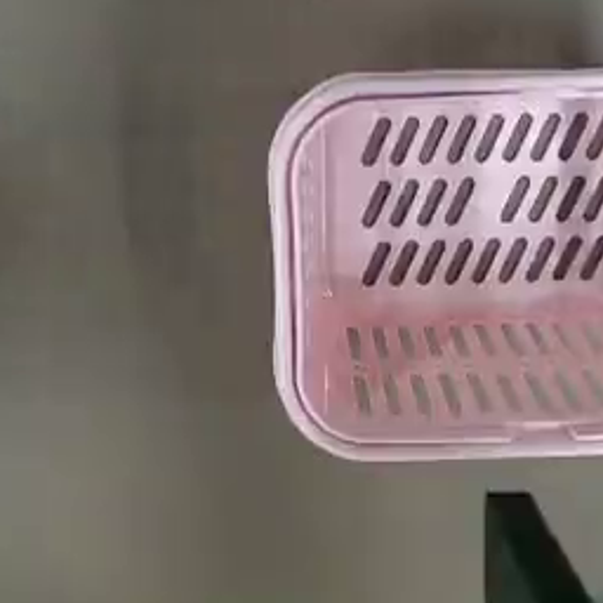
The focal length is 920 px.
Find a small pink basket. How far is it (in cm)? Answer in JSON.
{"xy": [566, 260], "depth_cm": 60.6}
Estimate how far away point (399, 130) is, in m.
0.584
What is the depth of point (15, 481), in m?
0.650
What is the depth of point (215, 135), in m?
0.592
